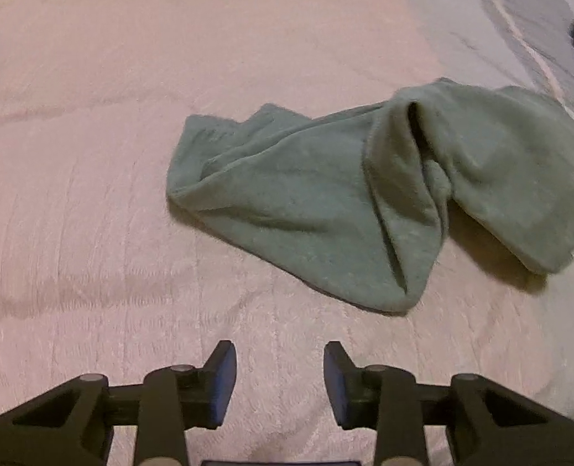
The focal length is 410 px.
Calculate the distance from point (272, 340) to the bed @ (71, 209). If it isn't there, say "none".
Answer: 269 millimetres
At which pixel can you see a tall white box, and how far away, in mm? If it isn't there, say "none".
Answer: none
